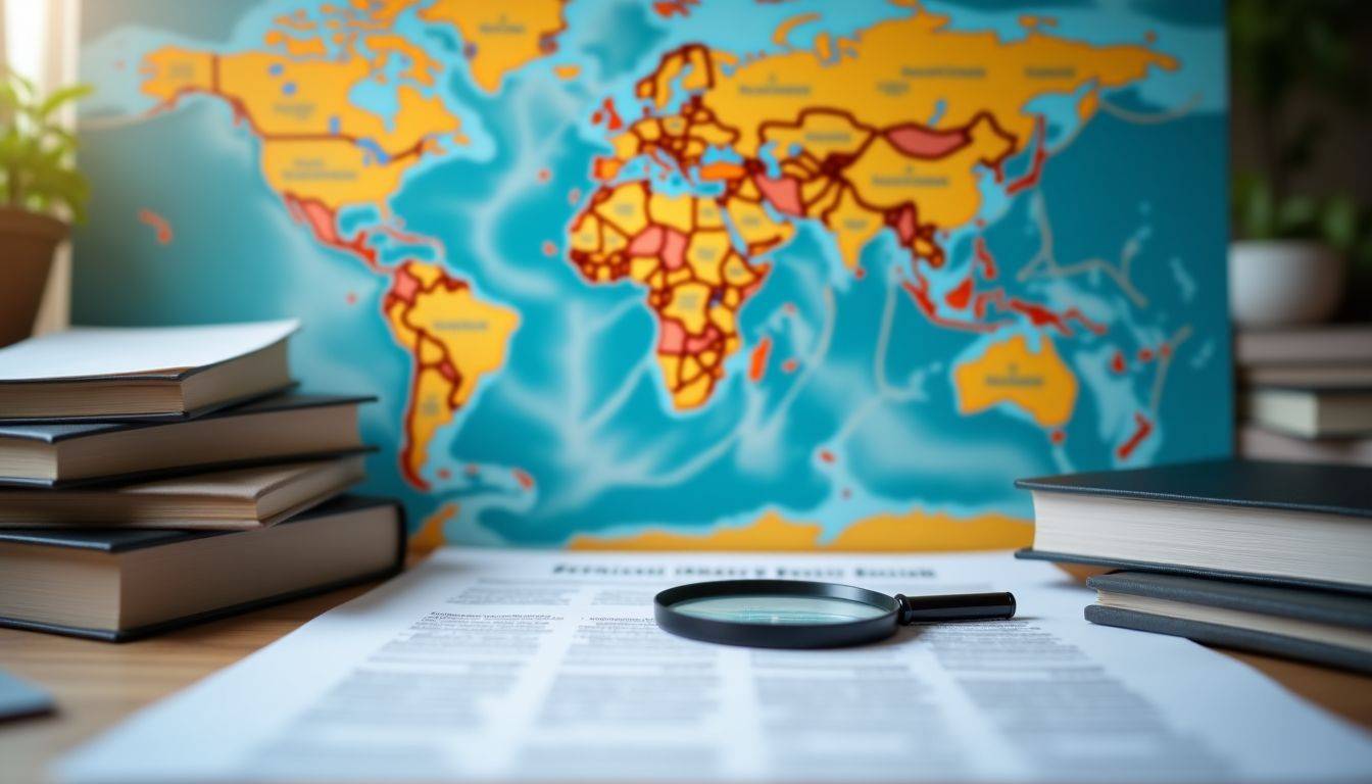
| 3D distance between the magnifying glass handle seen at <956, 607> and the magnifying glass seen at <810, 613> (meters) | 0.057 |
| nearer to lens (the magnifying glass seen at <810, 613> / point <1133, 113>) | magnifying glass seen at <810, 613> |
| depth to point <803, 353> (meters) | 0.623 |
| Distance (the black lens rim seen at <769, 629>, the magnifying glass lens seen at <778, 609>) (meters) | 0.037 |
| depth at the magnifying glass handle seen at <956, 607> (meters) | 0.473 |
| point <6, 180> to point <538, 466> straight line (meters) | 0.289 |
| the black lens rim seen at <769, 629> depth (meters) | 0.430 |
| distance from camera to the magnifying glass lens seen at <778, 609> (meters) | 0.466 |
